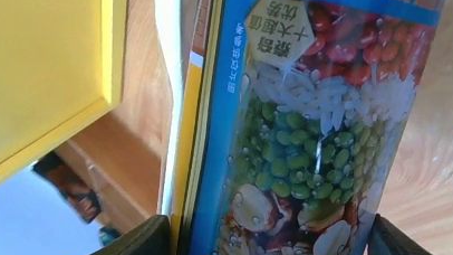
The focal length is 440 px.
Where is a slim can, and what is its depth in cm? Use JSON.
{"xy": [321, 0], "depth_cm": 9.0}
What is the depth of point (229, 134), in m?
0.106
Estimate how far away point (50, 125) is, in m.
0.351
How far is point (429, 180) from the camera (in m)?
0.202
